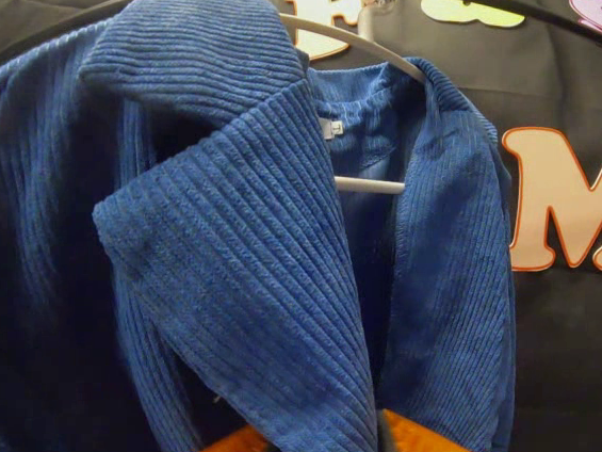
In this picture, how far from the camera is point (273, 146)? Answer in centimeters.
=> 8.5 centimeters
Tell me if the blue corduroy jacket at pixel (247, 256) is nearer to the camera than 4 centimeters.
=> nope
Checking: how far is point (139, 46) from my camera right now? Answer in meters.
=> 0.072 meters
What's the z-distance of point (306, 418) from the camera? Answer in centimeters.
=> 8.2 centimeters
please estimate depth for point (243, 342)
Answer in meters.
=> 0.080 meters
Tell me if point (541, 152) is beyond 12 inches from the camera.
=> yep
